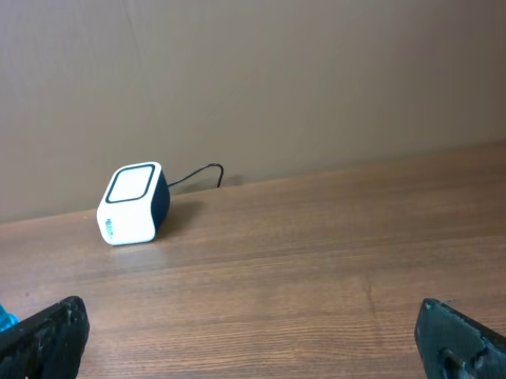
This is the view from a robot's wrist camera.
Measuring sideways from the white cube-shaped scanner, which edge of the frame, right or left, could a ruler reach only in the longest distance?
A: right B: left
A
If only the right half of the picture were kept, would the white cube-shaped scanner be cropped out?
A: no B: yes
B
